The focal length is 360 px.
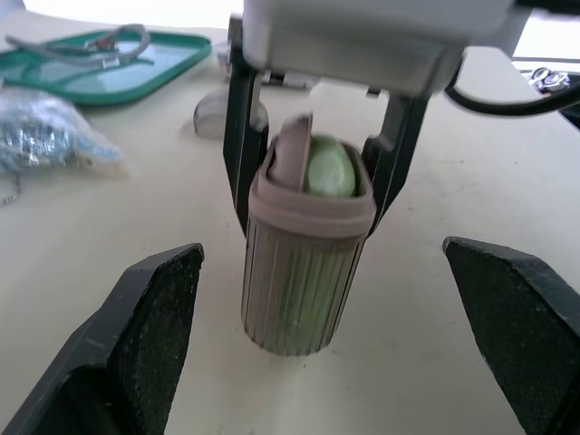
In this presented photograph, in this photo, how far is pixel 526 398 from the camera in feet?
0.227

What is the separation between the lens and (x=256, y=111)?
133 mm

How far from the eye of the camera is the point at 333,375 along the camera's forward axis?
15.6cm

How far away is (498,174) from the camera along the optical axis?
272mm

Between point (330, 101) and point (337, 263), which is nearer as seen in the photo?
point (337, 263)

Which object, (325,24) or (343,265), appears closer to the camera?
(325,24)

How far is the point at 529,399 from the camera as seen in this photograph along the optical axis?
0.068 meters

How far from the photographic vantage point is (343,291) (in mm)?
134

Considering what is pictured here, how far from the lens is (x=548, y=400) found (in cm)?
6.3

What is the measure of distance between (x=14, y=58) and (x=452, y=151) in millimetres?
514

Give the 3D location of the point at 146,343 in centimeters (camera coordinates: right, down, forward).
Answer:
(-2.7, 2.2, 6.5)

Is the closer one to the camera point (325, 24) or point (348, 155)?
point (325, 24)

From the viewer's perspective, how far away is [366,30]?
0.076 meters

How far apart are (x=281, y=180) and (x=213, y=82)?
1.128 feet

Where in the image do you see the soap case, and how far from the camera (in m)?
[303,272], 0.120 m

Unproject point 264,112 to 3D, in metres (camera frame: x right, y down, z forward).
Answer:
(-0.012, -0.042, 0.140)

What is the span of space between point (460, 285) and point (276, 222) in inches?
2.14

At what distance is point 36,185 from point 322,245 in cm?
25.6
